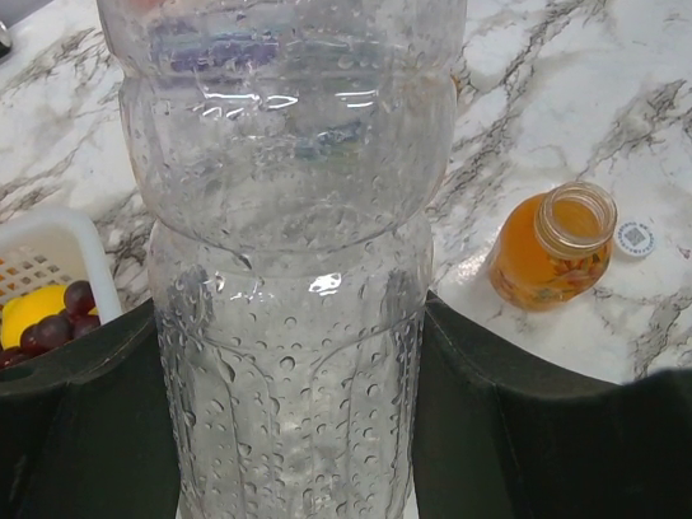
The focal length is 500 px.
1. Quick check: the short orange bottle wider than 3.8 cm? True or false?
True.
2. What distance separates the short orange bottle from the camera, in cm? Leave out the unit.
27.8
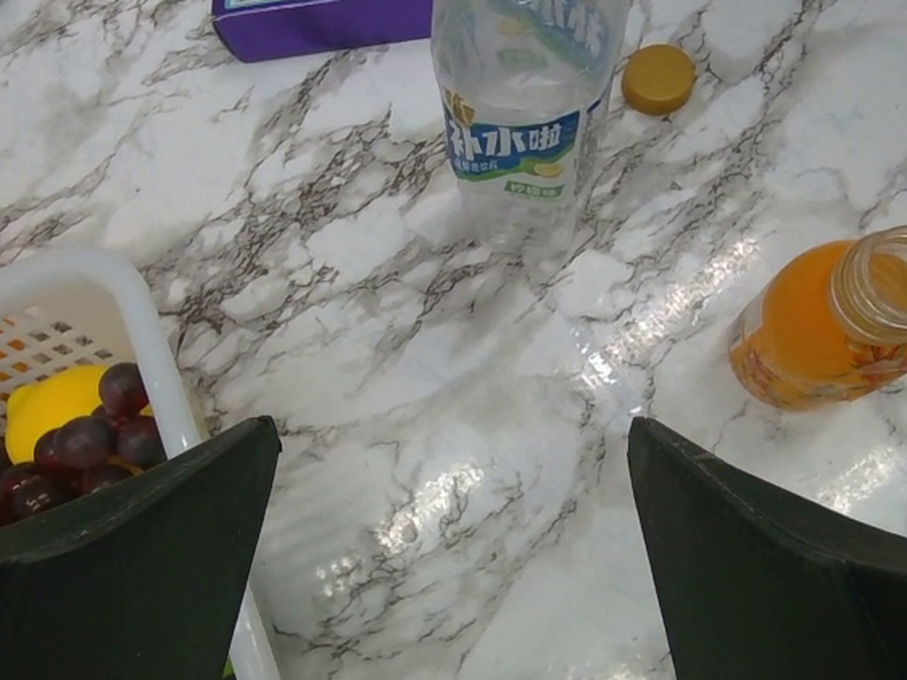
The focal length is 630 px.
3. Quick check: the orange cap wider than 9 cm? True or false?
False.
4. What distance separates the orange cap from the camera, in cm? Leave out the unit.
35.7
